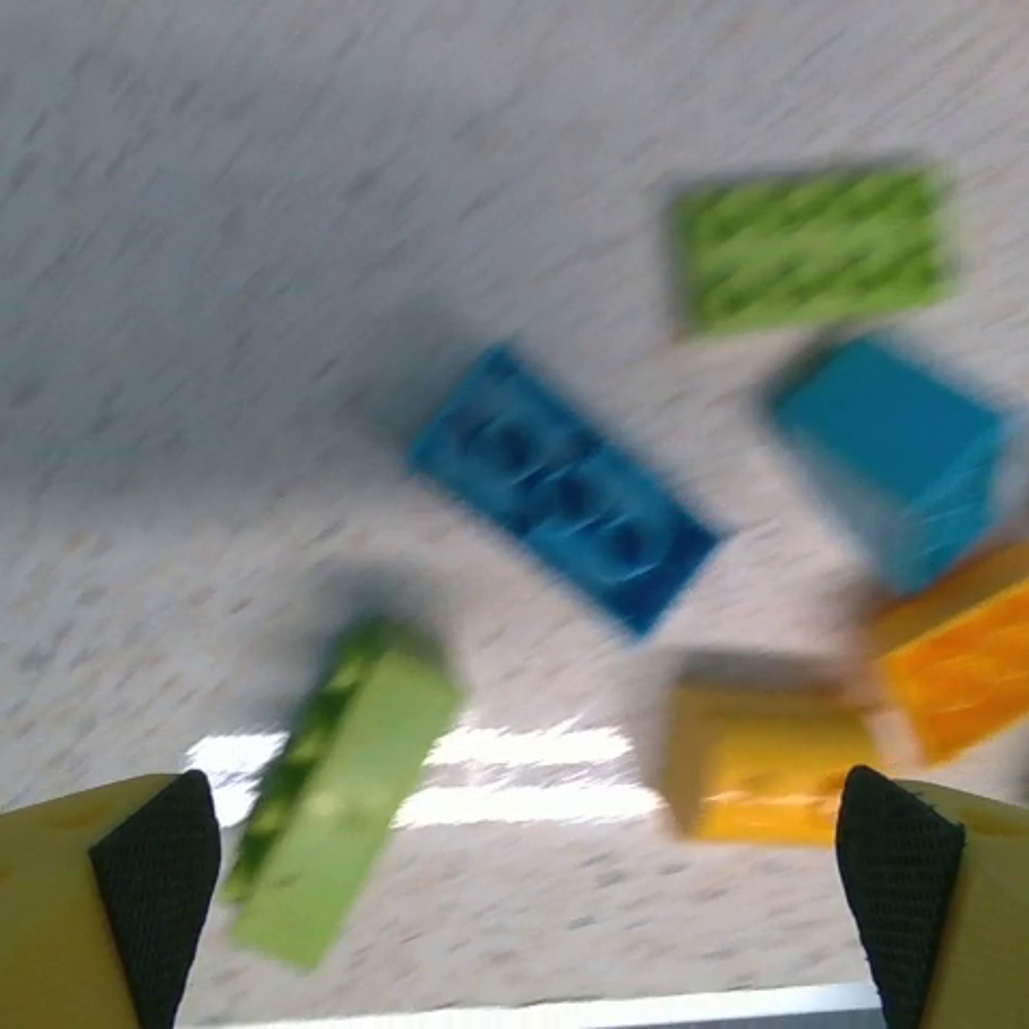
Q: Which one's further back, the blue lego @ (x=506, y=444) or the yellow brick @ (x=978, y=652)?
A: I think the yellow brick.
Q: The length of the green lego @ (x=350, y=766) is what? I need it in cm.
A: About 6.9 cm.
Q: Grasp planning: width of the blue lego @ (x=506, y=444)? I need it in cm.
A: 2.7 cm, roughly.
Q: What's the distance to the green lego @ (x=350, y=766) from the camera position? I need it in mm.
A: The depth is 158 mm.
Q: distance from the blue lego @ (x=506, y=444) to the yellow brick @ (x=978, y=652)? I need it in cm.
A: 12.3 cm or so.
